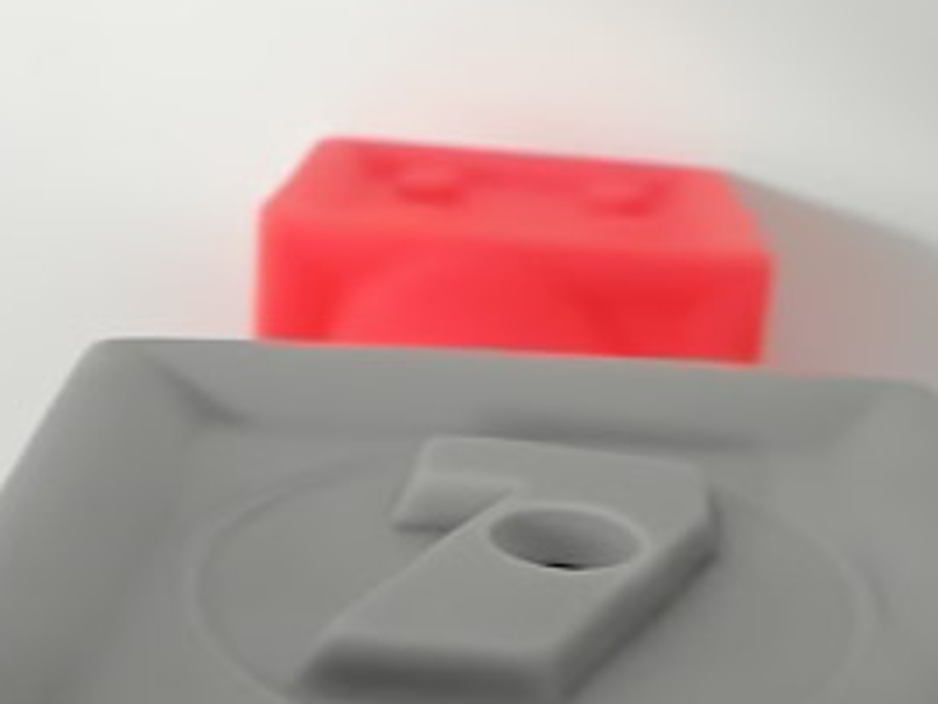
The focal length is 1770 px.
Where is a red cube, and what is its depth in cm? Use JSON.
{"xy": [397, 246], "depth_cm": 18.3}
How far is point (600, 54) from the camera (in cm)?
22.8
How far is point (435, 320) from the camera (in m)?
0.185
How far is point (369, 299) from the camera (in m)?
0.184
